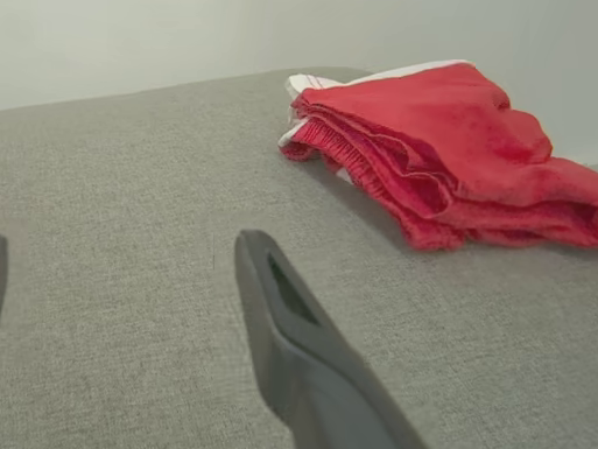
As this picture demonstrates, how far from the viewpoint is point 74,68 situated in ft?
1.976

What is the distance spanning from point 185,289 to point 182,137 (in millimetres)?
163

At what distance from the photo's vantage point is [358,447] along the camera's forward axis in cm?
7.4

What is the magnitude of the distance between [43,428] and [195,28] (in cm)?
53.7

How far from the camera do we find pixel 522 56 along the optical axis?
826 mm

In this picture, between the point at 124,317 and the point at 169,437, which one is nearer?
the point at 169,437

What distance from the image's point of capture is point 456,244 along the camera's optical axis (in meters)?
0.295

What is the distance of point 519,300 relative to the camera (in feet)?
0.922

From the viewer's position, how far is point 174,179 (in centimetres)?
33.7

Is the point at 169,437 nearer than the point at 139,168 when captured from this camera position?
Yes

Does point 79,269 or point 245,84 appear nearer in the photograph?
point 79,269

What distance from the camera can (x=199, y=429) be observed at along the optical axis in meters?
0.204

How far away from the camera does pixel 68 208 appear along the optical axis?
30.1 centimetres

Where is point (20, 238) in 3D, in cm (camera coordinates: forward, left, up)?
(27.6, 14.4, -0.7)

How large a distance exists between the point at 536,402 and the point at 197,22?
20.97 inches

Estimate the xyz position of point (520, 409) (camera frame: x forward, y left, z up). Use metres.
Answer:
(0.233, -0.078, -0.068)

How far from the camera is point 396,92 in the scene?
352 millimetres

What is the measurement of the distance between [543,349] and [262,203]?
0.145m

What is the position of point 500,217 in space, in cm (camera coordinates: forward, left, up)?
(29.3, -8.9, 0.3)

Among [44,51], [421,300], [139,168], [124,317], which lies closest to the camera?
[124,317]

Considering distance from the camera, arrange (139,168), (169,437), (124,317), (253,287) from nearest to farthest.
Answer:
(253,287) → (169,437) → (124,317) → (139,168)

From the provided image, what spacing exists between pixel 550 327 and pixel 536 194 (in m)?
0.062

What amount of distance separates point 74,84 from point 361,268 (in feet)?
1.524
